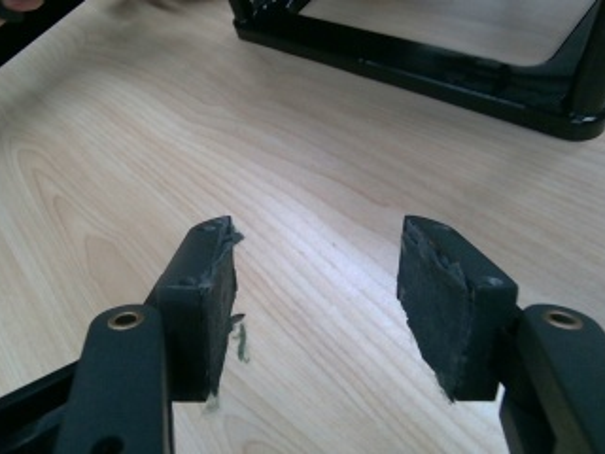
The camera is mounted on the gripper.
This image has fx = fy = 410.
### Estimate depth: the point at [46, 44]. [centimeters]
43.7

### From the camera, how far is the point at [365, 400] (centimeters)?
17.2

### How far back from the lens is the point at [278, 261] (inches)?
8.5

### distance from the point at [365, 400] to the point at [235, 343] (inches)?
2.7

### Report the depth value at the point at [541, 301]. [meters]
0.173

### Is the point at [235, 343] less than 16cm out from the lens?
No.

